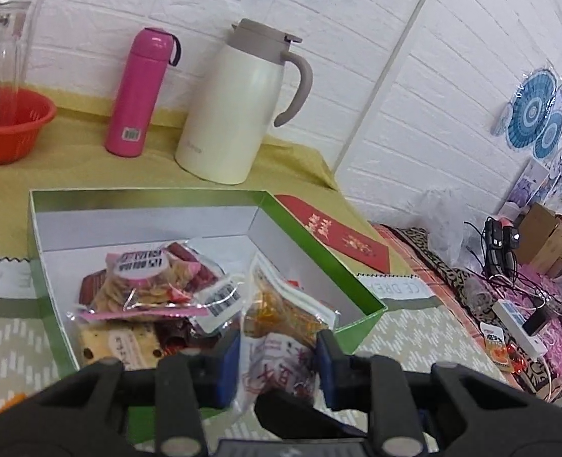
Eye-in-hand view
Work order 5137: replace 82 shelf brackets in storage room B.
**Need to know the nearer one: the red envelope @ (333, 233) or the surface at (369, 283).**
The surface at (369, 283).

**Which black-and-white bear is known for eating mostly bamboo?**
The giant panda

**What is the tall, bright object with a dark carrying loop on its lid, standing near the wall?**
It is a pink flask.

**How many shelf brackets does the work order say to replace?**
82 shelf brackets

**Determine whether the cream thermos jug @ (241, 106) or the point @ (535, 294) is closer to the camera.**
The cream thermos jug.

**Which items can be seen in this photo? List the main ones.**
Jug, flask, open box, snack packets, red envelope, gripper

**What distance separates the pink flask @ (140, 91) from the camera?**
504 mm.

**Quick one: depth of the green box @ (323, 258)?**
403 mm.

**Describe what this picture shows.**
A black gripper holds a clear snack packet at an open green-edged box of packaged food on a table, with a flask and a jug behind it.

